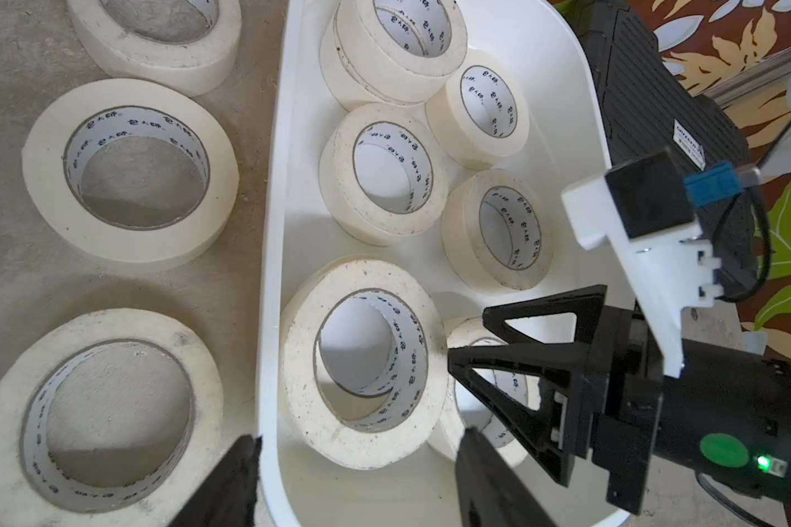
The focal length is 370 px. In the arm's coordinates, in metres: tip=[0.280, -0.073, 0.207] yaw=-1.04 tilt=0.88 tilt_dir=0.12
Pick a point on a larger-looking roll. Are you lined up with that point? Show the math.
Larger-looking roll: at (54, 510)
Where the gripper would land, going straight down: (273, 417)
Offset right in the image ≈ -0.092 m
Offset up in the image ≈ -0.041 m
Image right, in the arm's axes = (cos(yaw), sin(yaw)) = (cos(-1.04), sin(-1.04)) = (0.506, -0.862)
Image up, in the arm's axes = (-sin(yaw), cos(yaw)) = (0.862, 0.506)
Move = offset right × image right + offset up × image up = -0.092 × (0.506, -0.862) + (-0.041) × (0.862, 0.506) = (-0.082, 0.059) m
Target = tip + move = (0.280, -0.073) + (-0.082, 0.059) = (0.198, -0.014) m
Length of the move = √((-0.082)² + 0.059²) = 0.101 m
Lined up (within 0.02 m)? 0.101 ≥ 0.02, so no
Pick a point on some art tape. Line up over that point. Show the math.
Art tape: at (364, 443)
Where the gripper would land, going straight down: (273, 417)
Offset right in the image ≈ 0.058 m
Offset up in the image ≈ -0.018 m
Image right, in the arm's axes = (cos(yaw), sin(yaw)) = (cos(-1.04), sin(-1.04)) = (0.506, -0.862)
Image up, in the arm's axes = (-sin(yaw), cos(yaw)) = (0.862, 0.506)
Move = offset right × image right + offset up × image up = 0.058 × (0.506, -0.862) + (-0.018) × (0.862, 0.506) = (0.014, -0.059) m
Target = tip + move = (0.280, -0.073) + (0.014, -0.059) = (0.294, -0.132) m
Length of the move = √(0.014² + (-0.059)²) = 0.061 m
Lined up already (within 0.02 m)? 0.061 ≥ 0.02, so no
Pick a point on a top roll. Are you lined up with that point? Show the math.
Top roll: at (401, 25)
Where the gripper would land, going straight down: (273, 417)
Offset right in the image ≈ 0.112 m
Offset up in the image ≈ 0.327 m
Image right, in the arm's axes = (cos(yaw), sin(yaw)) = (cos(-1.04), sin(-1.04)) = (0.506, -0.862)
Image up, in the arm's axes = (-sin(yaw), cos(yaw)) = (0.862, 0.506)
Move = offset right × image right + offset up × image up = 0.112 × (0.506, -0.862) + 0.327 × (0.862, 0.506) = (0.339, 0.069) m
Target = tip + move = (0.280, -0.073) + (0.339, 0.069) = (0.619, -0.004) m
Length of the move = √(0.339² + 0.069²) = 0.346 m
Lined up (within 0.02 m)? 0.346 ≥ 0.02, so no
